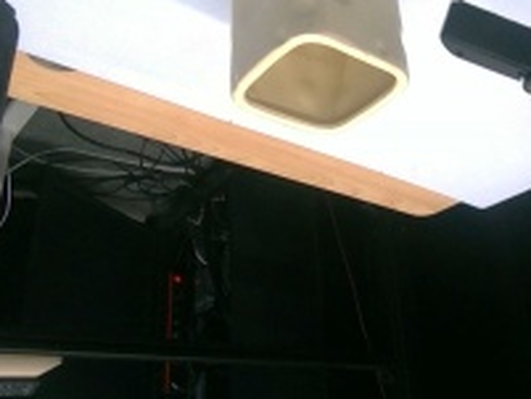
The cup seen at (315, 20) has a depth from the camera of 27.5 cm.
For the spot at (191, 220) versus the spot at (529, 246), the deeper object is the spot at (191, 220).
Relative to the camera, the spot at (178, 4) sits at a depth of 40.9 cm.
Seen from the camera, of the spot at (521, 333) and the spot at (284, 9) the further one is the spot at (521, 333).
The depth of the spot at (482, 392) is 146.4 cm.
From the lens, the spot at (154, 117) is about 57.8 cm away.
